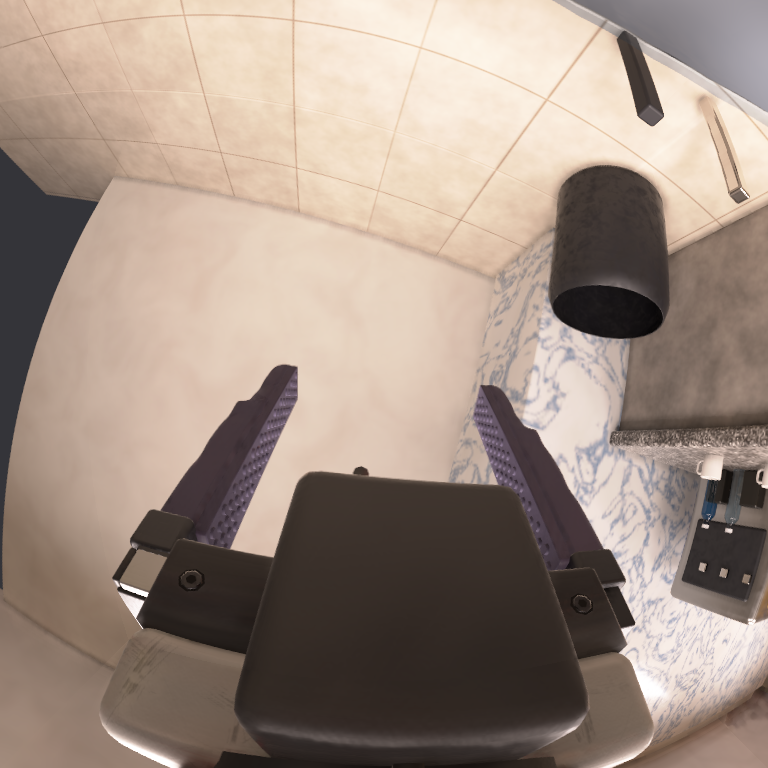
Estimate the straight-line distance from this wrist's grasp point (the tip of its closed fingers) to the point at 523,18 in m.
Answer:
1.23

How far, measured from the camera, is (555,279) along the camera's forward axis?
1208 millimetres

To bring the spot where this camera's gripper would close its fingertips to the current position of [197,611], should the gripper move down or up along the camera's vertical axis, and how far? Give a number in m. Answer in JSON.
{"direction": "down", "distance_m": 0.032}

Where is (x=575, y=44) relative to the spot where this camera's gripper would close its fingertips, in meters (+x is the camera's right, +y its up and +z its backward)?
(0.559, 0.998, -0.516)

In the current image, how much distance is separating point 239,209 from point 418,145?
50.26 inches

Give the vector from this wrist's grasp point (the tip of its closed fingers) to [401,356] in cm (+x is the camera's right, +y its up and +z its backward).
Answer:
(9.8, 16.0, -197.7)

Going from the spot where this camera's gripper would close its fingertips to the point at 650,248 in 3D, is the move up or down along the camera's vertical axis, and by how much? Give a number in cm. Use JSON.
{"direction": "up", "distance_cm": 46.1}

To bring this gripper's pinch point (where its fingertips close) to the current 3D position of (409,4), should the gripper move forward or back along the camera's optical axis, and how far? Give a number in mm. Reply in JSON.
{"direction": "forward", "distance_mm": 549}

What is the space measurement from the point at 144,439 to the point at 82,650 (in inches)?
67.46

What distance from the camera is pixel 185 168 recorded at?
1829 millimetres

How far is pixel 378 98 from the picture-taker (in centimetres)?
115.3

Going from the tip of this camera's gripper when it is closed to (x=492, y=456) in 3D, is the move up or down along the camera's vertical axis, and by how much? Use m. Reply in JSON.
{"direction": "down", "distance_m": 0.024}

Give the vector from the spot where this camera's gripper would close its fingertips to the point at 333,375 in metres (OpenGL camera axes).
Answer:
(-0.280, 0.050, -1.900)

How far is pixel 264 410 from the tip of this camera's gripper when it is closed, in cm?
6.1

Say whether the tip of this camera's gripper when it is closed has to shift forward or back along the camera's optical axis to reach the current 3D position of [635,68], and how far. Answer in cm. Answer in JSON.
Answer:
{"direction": "forward", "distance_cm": 35.8}

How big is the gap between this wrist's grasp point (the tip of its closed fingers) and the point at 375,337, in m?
1.98

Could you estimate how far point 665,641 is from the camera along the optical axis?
1.49 meters

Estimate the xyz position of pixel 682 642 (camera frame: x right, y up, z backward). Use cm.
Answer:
(196.3, -170.0, -151.0)

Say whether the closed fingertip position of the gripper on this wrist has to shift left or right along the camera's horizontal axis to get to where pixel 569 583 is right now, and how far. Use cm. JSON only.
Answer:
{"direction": "right", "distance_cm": 3.3}

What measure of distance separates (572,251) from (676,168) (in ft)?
1.93
